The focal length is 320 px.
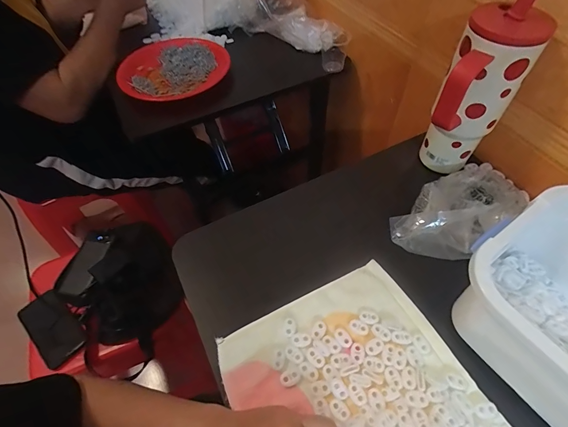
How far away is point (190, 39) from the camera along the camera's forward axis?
0.793 m

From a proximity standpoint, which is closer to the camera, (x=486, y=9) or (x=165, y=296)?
(x=486, y=9)

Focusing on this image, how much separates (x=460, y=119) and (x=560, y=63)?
120mm

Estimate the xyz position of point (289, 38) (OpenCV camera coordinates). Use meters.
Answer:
(0.015, -0.426, 0.781)

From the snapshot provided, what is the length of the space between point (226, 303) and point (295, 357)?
228mm

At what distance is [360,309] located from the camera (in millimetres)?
380

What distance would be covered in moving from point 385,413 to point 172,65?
806 millimetres

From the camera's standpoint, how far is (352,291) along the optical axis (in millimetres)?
392

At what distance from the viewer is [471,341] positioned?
346 mm

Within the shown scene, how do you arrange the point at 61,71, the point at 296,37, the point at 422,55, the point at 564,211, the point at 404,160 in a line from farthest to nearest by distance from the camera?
the point at 296,37
the point at 61,71
the point at 422,55
the point at 404,160
the point at 564,211

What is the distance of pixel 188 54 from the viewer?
0.767 m

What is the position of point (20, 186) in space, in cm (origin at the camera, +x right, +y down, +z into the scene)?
(-69.5, -7.1, 84.4)

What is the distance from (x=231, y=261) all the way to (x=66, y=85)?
1.728ft

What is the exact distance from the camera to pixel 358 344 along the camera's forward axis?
35.8cm

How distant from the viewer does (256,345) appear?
364mm

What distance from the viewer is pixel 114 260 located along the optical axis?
661 millimetres

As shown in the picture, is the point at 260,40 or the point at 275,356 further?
the point at 260,40

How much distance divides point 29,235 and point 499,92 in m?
1.235

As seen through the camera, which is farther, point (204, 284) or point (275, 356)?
point (204, 284)

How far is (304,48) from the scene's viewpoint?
0.773 meters

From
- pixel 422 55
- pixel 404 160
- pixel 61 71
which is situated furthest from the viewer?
pixel 61 71

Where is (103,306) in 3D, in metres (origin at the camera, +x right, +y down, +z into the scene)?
(-0.379, 0.194, 0.675)

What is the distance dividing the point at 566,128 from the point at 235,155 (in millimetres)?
752
